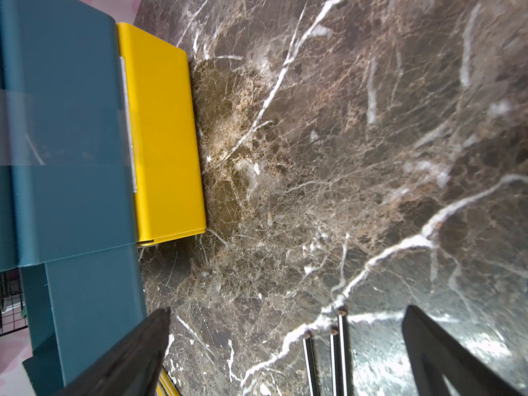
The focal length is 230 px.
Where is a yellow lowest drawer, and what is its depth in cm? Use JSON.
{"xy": [156, 86], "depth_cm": 24.4}
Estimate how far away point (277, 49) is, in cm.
20.9
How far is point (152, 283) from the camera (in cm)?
37.1
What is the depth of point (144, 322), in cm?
8.3
